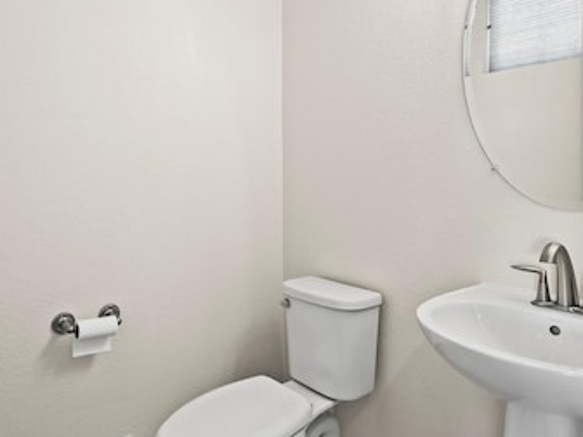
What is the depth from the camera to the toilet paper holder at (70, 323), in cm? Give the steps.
Opposite edges: (50, 328), (120, 314)
True size across the view: about 21.8 cm
Size in pixels = sqrt((120 - 50)^2 + (328 - 314)^2) = 71 px
Focal length: about 460 px
Distance = focal length * true size / size in pixels = 460 * 21.8 / 71 = 141.2 cm
